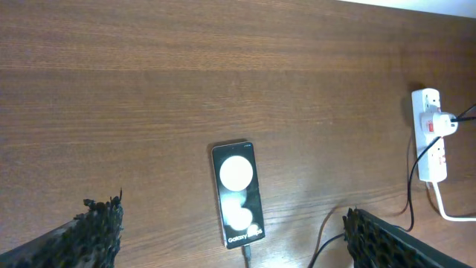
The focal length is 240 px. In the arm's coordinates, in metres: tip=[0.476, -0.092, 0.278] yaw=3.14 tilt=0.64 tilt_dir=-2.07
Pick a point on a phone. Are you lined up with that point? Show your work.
Phone: at (232, 155)
Where the gripper would land, going straight down: (174, 172)
Gap right in the picture ≈ 0.089 m
Gap up in the picture ≈ 0.027 m
Picture right, in the arm's axes = (cos(yaw), sin(yaw)) = (cos(3.14), sin(3.14)) = (-1.000, 0.002)
Picture up, in the arm's axes = (-sin(yaw), cos(yaw)) = (-0.002, -1.000)
Move = gap right × picture right + gap up × picture up = 0.089 × (-1.000, 0.002) + 0.027 × (-0.002, -1.000) = (-0.089, -0.027) m
Goal = tip + move = (0.476, -0.092) + (-0.089, -0.027) = (0.387, -0.119) m
Length of the move = √((-0.089)² + (-0.027)²) = 0.093 m
Lined up (within 0.02 m)? 0.093 ≥ 0.02, so no
